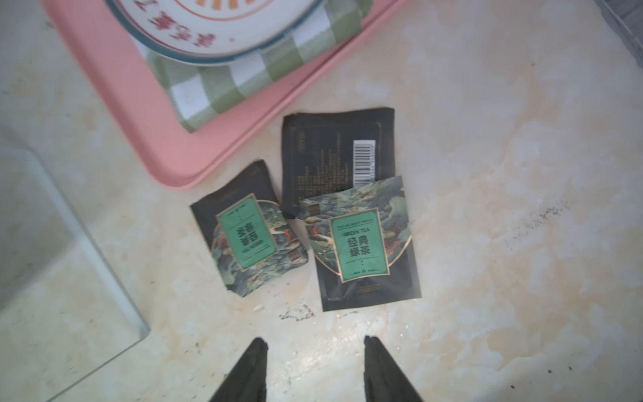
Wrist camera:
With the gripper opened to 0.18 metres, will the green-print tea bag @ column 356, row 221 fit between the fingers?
Yes.
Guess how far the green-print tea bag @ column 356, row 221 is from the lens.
The green-print tea bag @ column 356, row 221 has a depth from the camera of 0.171 metres.
